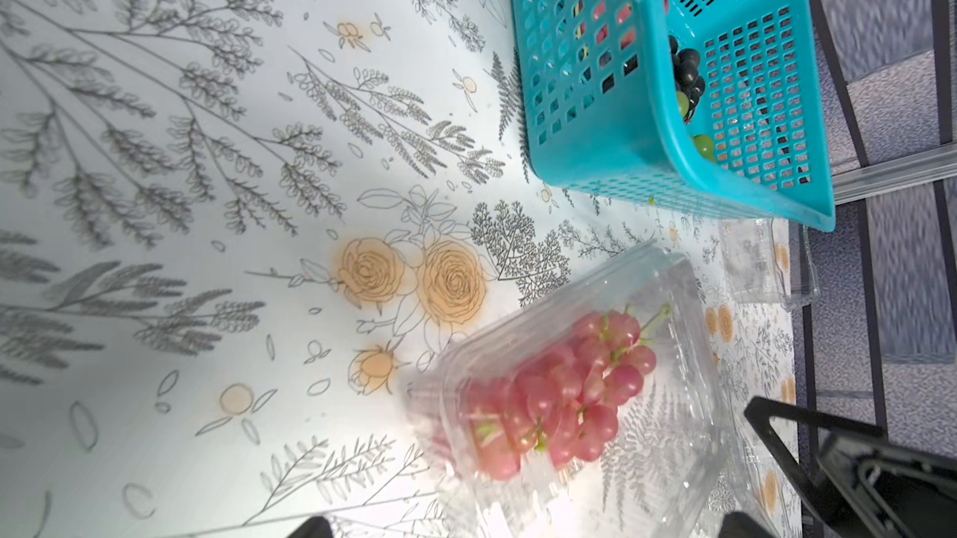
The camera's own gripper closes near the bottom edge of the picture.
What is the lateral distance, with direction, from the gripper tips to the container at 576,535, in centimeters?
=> 3.4 right
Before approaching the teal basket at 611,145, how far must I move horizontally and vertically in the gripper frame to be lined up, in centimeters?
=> 4.2 right and 6.7 up
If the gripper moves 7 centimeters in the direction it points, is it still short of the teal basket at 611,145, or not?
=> yes
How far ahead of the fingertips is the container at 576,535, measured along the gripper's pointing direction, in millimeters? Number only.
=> 96
